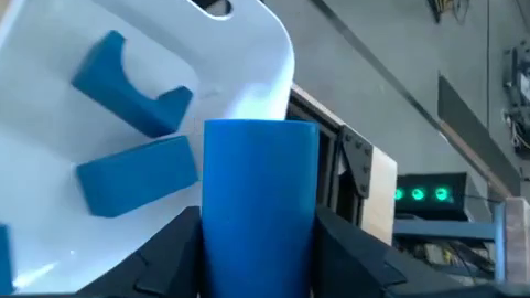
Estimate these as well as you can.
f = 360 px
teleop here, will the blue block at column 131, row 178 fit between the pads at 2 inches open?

Yes

